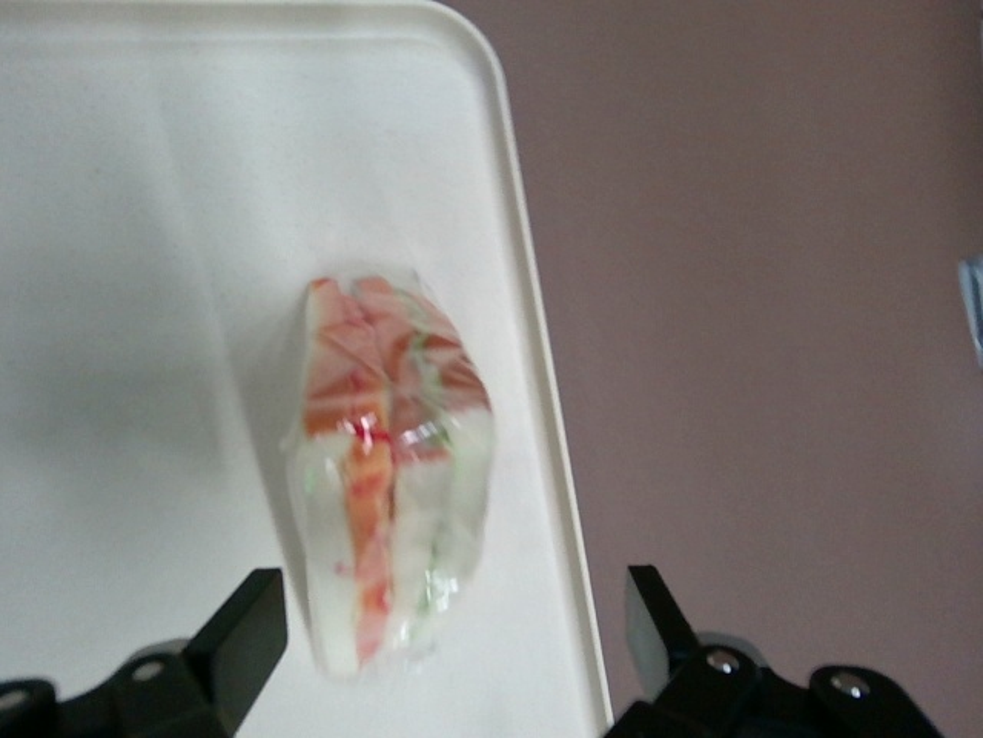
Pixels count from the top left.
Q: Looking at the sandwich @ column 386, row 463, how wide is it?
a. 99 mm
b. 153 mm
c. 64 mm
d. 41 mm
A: c
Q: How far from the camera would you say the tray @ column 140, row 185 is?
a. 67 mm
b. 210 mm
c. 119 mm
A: b
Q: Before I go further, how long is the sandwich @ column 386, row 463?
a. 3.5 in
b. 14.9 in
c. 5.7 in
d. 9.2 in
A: c
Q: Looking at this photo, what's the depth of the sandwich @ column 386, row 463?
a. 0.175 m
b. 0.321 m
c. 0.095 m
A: a
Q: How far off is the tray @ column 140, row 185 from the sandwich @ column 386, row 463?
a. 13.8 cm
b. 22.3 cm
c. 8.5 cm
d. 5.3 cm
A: a
